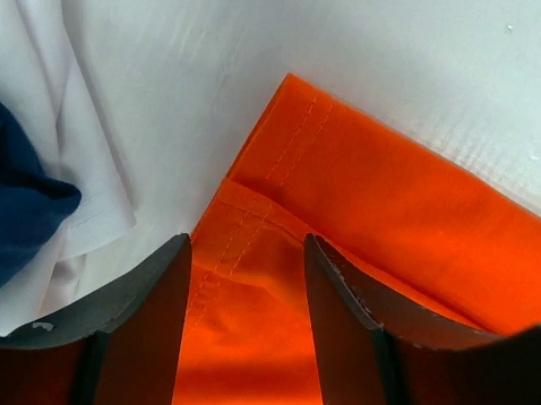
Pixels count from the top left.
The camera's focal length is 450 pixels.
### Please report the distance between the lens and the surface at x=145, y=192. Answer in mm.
It's about 165 mm away.

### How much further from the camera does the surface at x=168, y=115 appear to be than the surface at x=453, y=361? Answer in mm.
By about 112 mm.

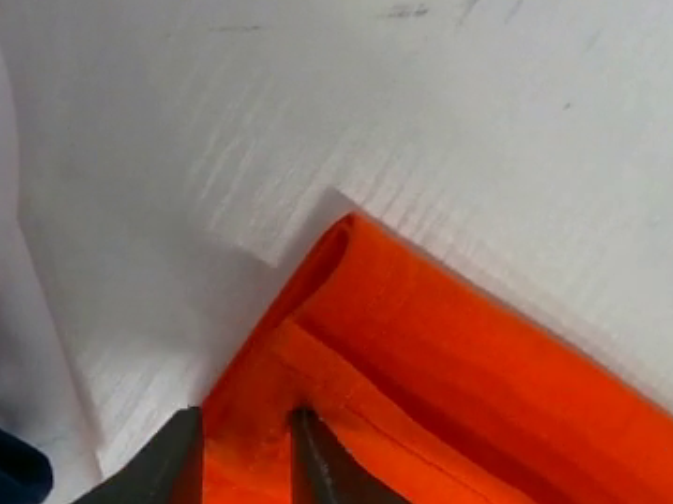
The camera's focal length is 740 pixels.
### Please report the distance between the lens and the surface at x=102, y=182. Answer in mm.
It's about 150 mm away.

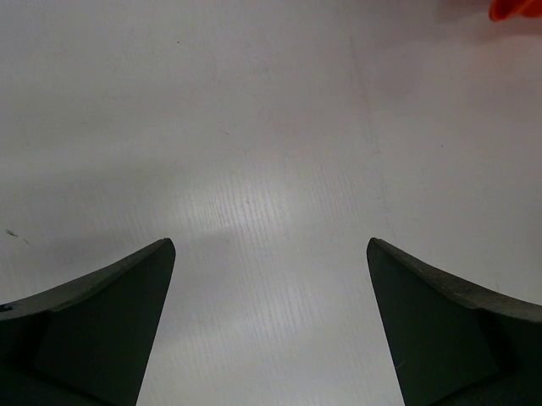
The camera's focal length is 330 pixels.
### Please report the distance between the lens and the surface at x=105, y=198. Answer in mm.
It's about 237 mm away.

